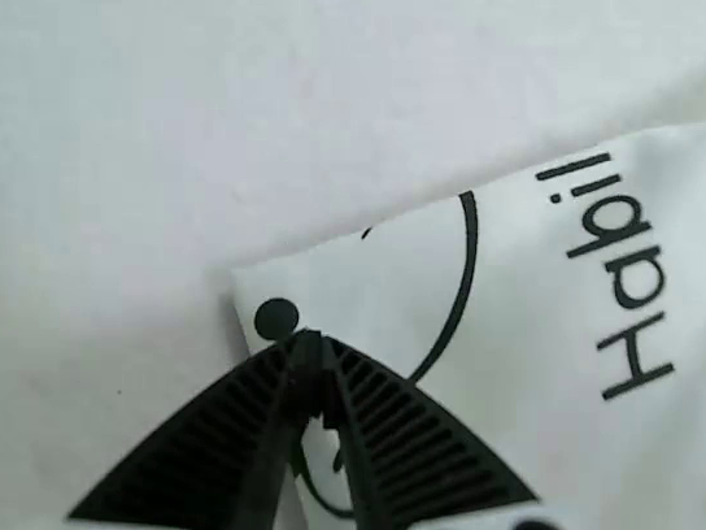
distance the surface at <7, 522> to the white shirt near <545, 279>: 15.7 centimeters
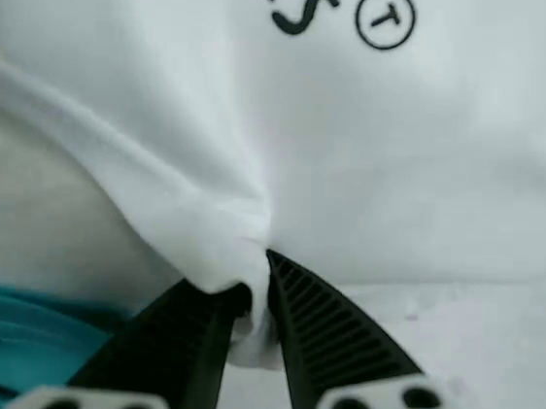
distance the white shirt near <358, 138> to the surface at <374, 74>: 1.9 centimeters
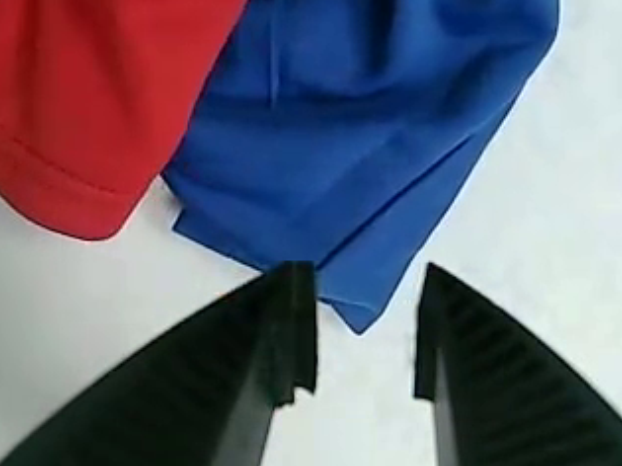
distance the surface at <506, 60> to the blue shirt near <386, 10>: 3.5 centimeters
